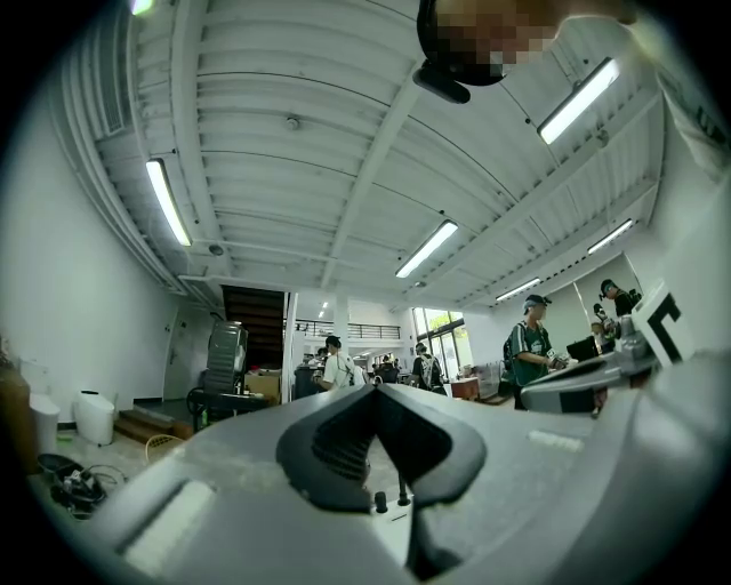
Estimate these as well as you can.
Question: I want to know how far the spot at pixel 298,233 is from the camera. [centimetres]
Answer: Roughly 204.7 centimetres

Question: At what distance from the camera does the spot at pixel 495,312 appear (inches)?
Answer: Roughly 181.1 inches

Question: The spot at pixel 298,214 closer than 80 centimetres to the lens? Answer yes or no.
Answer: No

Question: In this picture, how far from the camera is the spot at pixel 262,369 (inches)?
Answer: Roughly 99.9 inches

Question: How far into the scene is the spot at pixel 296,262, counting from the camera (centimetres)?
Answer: Roughly 256.5 centimetres

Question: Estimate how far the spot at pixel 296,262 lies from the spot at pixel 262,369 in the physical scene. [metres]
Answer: Roughly 1.929 metres

